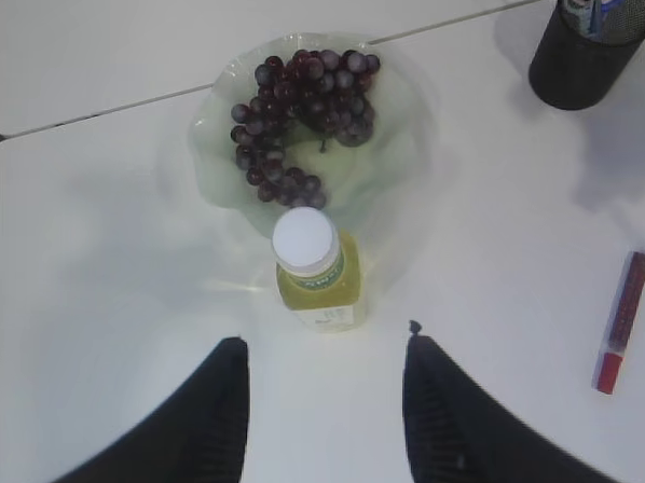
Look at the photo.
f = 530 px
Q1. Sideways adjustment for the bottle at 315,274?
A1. Left 0.4 cm.

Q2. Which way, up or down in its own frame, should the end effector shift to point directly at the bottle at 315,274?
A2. Down.

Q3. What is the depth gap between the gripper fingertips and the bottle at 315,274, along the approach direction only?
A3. 19.6 cm.

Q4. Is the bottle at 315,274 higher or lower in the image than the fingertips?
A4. Higher.

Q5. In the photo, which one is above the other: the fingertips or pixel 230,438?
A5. The fingertips.

